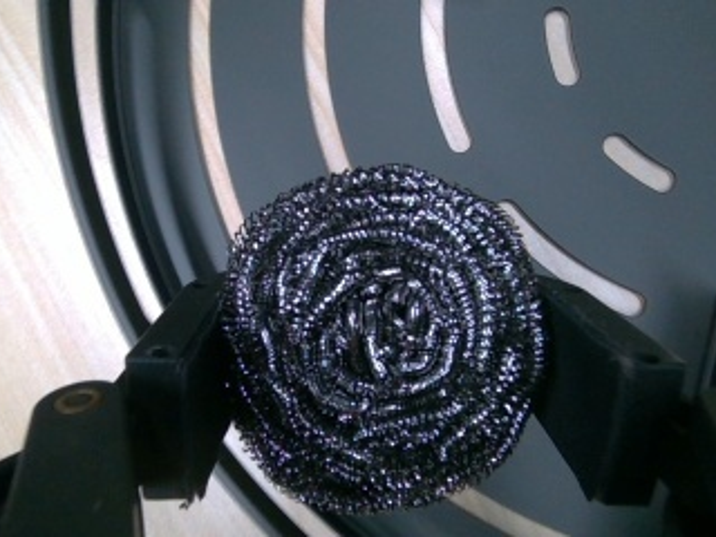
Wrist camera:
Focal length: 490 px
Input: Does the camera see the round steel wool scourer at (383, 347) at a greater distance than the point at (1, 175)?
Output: Nope
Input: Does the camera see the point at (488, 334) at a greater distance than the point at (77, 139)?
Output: Nope
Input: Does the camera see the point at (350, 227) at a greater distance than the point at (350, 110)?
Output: Nope
